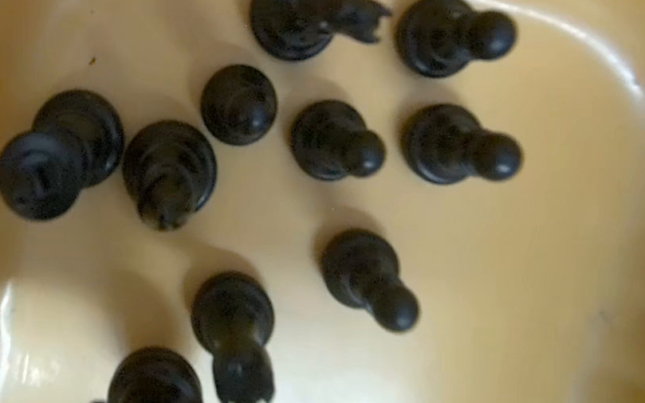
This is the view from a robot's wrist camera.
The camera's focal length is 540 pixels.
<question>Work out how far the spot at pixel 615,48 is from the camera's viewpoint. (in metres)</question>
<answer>0.130 m.</answer>
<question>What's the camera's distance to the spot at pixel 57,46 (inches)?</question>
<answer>Maybe 4.0 in.</answer>
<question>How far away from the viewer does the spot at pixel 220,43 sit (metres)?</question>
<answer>It's about 0.110 m away.</answer>
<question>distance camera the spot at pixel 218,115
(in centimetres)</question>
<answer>The depth is 10.8 cm.</answer>
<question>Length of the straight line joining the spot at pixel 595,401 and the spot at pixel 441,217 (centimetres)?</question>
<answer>About 5.1 cm.</answer>
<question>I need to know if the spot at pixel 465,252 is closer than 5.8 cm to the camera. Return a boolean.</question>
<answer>false</answer>
